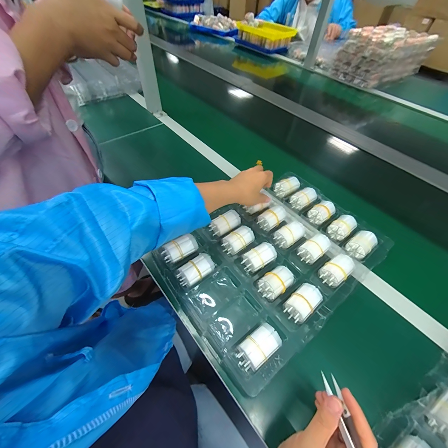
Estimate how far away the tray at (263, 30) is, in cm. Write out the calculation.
Endpoints: (236, 23), (295, 36)
Physical size ≈ 34.2 cm
Apparent size = √((295 - 236)² + (36 - 23)²) = 60 px
Focal length ≈ 220 px
Depth = focal length × physical size / apparent size = 220 × 34.2 / 60 = 125.4 cm
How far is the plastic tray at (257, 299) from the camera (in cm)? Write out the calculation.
Endpoints: (388, 237), (241, 389)
Physical size ≈ 41.1 cm
Apparent size = √((388 - 241)² + (389 - 237)²) = 211 px
Depth = focal length × physical size / apparent size = 220 × 41.1 / 211 = 42.9 cm
